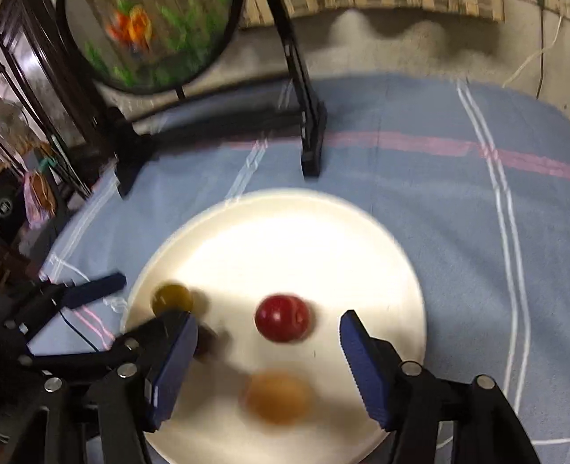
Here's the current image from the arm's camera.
Please report the distance between the lens and the surface at x=405, y=338. Tell me briefly.

It's 159 mm away.

I'm trying to figure out if the surface at x=424, y=221 or the surface at x=419, y=333 is closer to the camera. Which? Tell me briefly.

The surface at x=419, y=333 is nearer the lens.

For the surface at x=314, y=85 and the surface at x=447, y=267, how much farther from the camera is the first? Tell me briefly.

I'd say 254 mm.

Which is the far one, the surface at x=396, y=366 or the surface at x=46, y=299? Tell me briefly.

It would be the surface at x=46, y=299.

